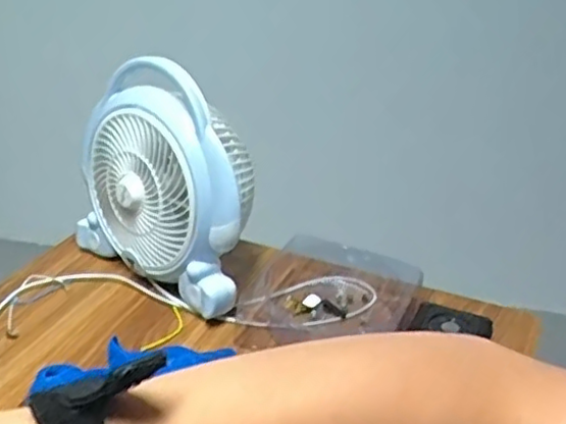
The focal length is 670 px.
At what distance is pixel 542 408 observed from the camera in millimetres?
278

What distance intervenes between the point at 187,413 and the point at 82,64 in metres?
1.772

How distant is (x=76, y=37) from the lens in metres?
1.801

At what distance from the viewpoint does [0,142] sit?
2.207m

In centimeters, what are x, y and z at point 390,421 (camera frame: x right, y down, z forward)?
(4.1, 8.1, 25.9)

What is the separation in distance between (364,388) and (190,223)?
1.591ft

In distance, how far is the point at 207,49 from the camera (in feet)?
4.656

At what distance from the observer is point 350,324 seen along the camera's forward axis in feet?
2.432

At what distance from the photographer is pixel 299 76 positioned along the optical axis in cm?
123.9

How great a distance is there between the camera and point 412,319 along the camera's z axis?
744 mm

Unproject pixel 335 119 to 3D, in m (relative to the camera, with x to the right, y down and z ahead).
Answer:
(0.088, -0.157, 1.141)

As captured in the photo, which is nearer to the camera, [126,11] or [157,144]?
[157,144]

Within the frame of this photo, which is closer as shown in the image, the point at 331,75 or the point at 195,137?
the point at 195,137

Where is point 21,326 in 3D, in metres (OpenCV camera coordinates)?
(-0.291, 0.128, 0.737)

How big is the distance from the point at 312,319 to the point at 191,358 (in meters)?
0.152

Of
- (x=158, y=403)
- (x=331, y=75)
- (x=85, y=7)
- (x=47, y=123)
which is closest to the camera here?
(x=158, y=403)

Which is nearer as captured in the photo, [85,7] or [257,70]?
[257,70]

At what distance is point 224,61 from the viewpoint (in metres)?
1.390

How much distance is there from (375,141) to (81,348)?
539mm

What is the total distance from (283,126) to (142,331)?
70.0 centimetres

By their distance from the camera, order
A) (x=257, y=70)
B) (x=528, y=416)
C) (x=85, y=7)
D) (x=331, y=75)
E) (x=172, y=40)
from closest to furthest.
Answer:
(x=528, y=416), (x=331, y=75), (x=257, y=70), (x=172, y=40), (x=85, y=7)

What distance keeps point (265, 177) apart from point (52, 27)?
33.47 inches

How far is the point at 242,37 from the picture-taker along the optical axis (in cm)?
131.2
